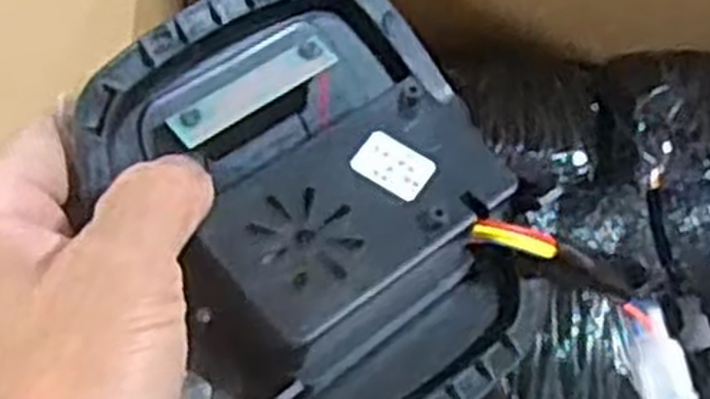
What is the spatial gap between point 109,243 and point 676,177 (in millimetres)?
460

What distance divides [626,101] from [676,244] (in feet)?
0.304

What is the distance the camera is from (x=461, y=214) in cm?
28.8

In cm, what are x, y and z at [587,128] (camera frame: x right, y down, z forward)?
(14.1, -4.3, 64.5)

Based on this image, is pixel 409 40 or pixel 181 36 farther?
pixel 409 40

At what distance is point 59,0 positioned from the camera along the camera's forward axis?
476 mm

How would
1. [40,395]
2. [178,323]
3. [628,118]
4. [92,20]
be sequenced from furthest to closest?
[628,118]
[92,20]
[178,323]
[40,395]

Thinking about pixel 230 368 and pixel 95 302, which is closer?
pixel 95 302

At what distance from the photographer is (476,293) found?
12.17 inches

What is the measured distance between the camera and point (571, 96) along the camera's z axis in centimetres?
64.9

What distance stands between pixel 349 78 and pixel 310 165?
0.163ft

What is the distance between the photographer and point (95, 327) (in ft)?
0.739

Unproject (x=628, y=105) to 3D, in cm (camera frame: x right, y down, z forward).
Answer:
(16.6, -5.7, 64.6)

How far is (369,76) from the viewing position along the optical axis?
1.098ft

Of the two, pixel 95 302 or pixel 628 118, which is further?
pixel 628 118

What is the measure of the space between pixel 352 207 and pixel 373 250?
0.045ft

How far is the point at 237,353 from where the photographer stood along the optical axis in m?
0.284

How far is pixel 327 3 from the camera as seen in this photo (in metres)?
0.318

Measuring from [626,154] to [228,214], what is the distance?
0.414m

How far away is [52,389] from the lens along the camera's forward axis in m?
0.219

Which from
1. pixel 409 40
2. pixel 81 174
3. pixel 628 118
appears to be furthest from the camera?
pixel 628 118

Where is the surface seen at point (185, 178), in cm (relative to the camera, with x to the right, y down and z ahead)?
(-4.3, -0.5, 26.2)
